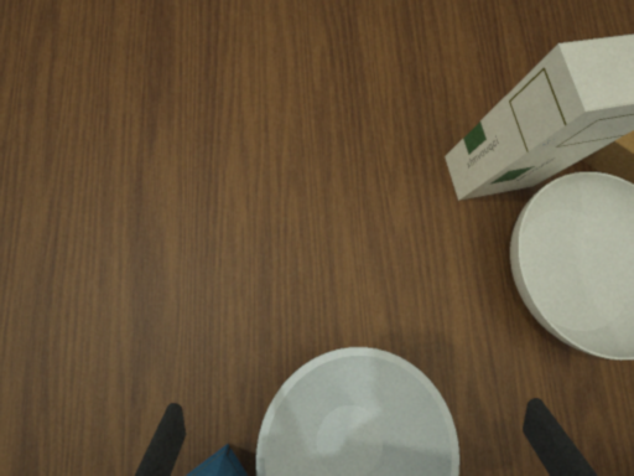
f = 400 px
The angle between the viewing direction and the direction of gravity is 15°.
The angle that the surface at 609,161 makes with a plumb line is 0°.
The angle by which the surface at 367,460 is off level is 0°.
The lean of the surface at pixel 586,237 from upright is 90°.
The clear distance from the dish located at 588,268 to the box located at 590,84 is 0.5 cm.
